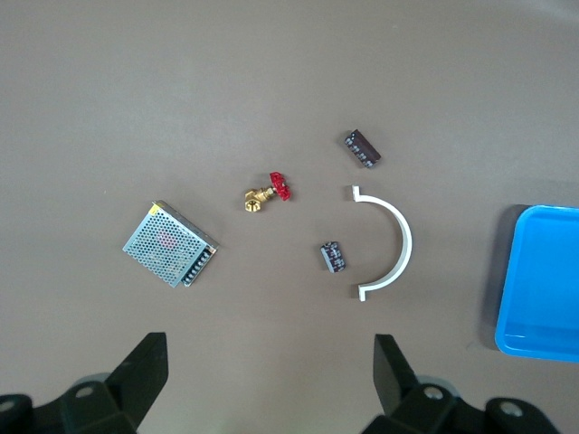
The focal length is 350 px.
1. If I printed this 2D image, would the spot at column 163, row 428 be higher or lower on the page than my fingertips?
lower
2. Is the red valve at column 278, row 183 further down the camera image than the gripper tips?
no
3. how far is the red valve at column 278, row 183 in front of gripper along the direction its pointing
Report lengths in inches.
about 15.8 inches
